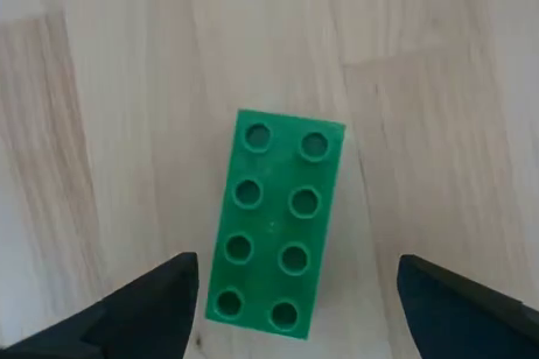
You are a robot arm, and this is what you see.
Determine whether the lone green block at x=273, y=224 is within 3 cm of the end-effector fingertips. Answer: yes
